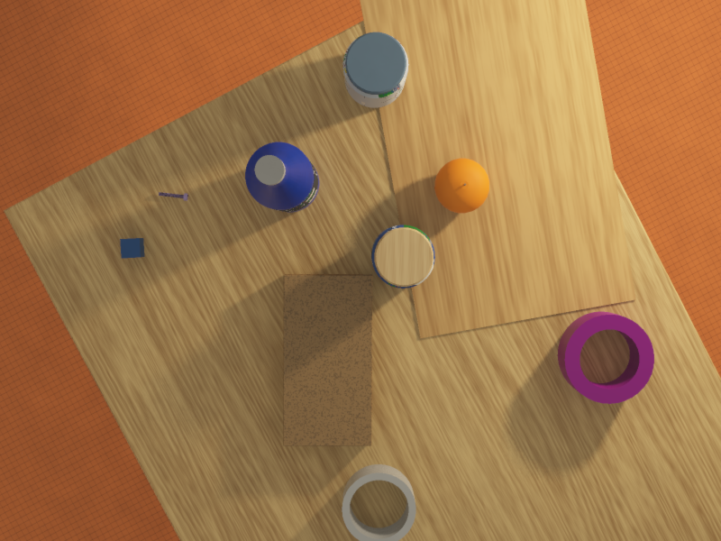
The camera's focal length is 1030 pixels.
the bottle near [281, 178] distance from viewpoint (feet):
3.4
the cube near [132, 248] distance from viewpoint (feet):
4.3
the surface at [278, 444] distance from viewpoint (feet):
4.4
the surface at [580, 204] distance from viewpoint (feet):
4.4
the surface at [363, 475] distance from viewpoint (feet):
4.3
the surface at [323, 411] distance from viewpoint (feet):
4.3
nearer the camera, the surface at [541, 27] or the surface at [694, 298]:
surface at [541, 27]
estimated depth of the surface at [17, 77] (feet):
6.7
